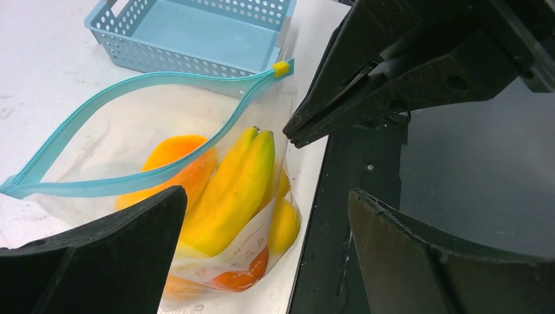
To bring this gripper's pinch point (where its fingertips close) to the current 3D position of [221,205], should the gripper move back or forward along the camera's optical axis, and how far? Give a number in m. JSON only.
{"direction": "forward", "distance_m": 0.093}

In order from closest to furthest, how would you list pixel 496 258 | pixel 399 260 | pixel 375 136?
1. pixel 496 258
2. pixel 399 260
3. pixel 375 136

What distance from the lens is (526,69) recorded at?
92mm

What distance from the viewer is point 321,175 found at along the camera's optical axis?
45.7cm

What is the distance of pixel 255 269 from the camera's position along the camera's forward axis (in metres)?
0.278

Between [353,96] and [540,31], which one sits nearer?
[540,31]

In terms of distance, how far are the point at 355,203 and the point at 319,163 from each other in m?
0.330

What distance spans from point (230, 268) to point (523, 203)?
522mm

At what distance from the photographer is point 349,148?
48.1 centimetres

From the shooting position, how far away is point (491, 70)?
92 mm

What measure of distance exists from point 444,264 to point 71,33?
66.7 cm

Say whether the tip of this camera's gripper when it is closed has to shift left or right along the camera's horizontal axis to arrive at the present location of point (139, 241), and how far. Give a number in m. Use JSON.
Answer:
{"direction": "left", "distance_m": 0.043}

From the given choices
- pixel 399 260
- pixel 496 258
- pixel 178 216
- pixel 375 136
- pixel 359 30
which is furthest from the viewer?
pixel 375 136

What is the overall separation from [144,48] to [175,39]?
118 millimetres

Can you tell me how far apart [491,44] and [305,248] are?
13.89 inches

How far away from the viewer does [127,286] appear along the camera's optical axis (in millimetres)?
91

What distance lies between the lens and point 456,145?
0.519 metres

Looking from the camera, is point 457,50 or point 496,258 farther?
point 457,50

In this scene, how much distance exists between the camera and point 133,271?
0.096 m

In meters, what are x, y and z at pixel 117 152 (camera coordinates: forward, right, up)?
(0.428, -0.241, 0.012)

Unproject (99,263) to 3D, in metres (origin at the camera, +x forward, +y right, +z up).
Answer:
(0.078, -0.049, -0.029)

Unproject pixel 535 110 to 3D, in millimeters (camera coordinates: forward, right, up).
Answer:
(587, 545, 104)

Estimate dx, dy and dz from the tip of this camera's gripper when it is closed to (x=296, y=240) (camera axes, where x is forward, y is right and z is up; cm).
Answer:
(25.5, 3.4, -9.7)

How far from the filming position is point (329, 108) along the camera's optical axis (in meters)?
0.159

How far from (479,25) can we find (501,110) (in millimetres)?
628

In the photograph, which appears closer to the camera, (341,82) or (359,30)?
(359,30)

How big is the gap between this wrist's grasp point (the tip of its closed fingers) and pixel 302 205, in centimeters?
28.8
